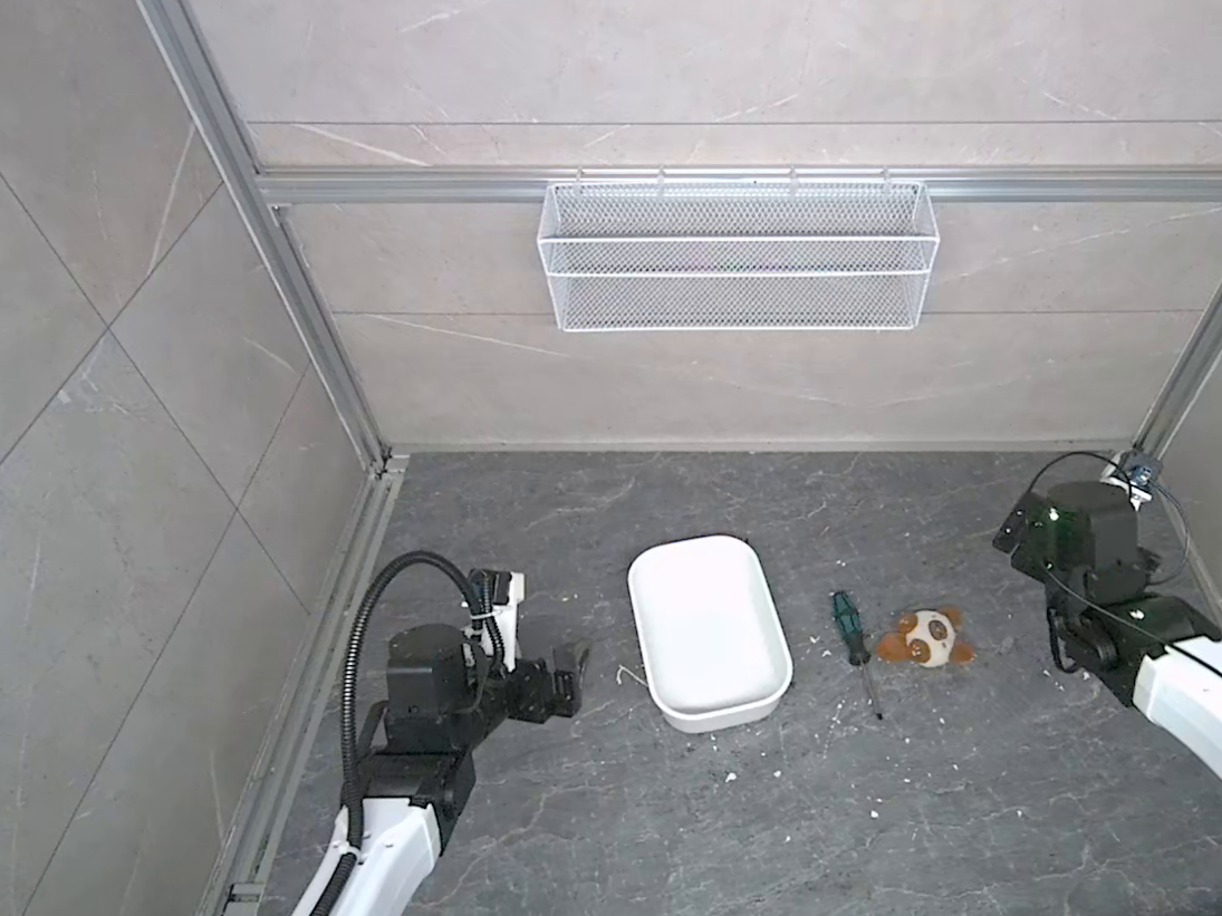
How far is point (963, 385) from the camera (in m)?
1.173
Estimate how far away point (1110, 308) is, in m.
1.088
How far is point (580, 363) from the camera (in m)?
1.148
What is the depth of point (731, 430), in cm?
125.1
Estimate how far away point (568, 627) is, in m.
1.031
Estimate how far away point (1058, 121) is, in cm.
88.9
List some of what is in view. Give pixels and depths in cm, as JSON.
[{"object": "white plastic bin", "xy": [715, 647], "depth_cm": 101.3}, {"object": "white wire mesh basket", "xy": [608, 263], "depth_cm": 90.0}]
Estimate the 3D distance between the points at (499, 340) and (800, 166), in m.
0.465
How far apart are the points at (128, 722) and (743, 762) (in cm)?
60.8
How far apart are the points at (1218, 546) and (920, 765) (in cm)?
55.2
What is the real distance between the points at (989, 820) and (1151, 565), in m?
0.326
